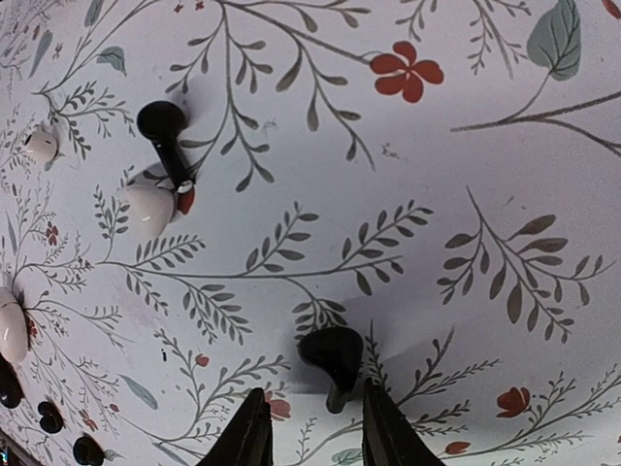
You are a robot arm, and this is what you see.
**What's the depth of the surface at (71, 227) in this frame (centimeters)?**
That's 13.2 centimeters.

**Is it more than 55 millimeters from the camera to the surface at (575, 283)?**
yep

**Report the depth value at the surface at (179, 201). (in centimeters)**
About 10.8 centimeters.

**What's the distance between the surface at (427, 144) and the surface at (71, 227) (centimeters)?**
The distance is about 15.7 centimeters.

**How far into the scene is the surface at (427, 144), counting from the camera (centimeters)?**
Depth: 8.2 centimeters.

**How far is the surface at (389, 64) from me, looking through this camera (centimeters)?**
I'd estimate 8.2 centimeters.

